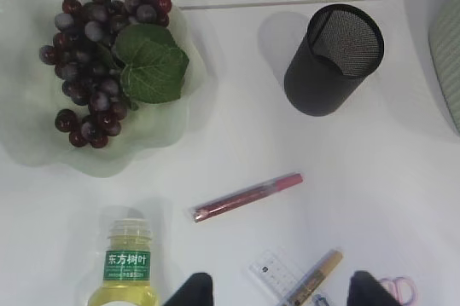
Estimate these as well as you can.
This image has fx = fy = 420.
If the scissors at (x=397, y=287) is towed to the right on screen, is it being pulled toward the bottle at (x=125, y=300)?
a) no
b) yes
Answer: a
The arm must reach the scissors, starting from the bottle at (x=125, y=300); which direction across the image is that, right or left?
a) left
b) right
Answer: b
